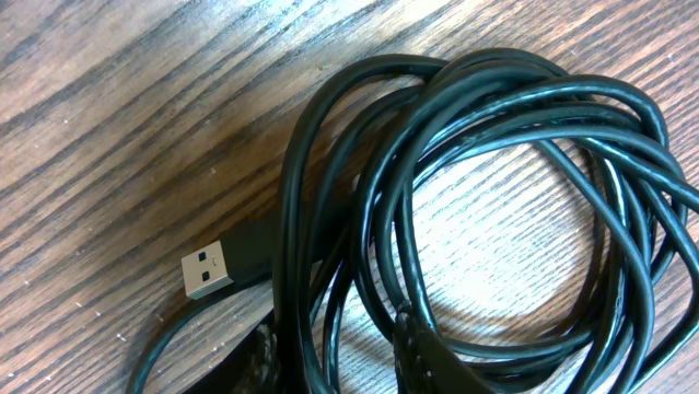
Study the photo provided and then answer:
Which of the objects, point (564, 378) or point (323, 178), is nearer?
point (323, 178)

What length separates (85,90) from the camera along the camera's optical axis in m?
0.086

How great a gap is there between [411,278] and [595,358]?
0.080 m

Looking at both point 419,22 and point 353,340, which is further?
point 353,340

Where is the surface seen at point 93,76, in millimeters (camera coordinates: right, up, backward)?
(-62, 29, -85)

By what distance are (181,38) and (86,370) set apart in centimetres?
10.2

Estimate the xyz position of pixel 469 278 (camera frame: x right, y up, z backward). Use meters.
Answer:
(0.041, -0.028, -0.121)

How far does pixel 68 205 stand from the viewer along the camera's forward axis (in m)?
0.093

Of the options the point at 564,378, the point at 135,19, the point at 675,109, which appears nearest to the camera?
the point at 135,19

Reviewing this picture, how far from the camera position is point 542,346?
126 millimetres

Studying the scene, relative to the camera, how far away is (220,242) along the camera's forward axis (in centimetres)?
10.0

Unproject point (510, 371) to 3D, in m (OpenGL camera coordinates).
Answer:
(0.058, -0.063, -0.128)

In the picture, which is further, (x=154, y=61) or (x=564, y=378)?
(x=564, y=378)

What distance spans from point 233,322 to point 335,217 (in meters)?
0.048

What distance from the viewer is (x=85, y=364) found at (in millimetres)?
108

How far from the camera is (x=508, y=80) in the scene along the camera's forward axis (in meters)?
0.093

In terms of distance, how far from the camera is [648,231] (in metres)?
0.114

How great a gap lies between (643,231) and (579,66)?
0.058m

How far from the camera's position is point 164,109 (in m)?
0.090

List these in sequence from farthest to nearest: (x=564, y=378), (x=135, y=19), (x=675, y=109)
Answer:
(x=564, y=378) > (x=675, y=109) > (x=135, y=19)

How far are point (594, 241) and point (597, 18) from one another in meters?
0.072

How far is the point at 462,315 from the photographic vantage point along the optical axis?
0.410ft

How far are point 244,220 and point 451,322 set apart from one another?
7.9cm
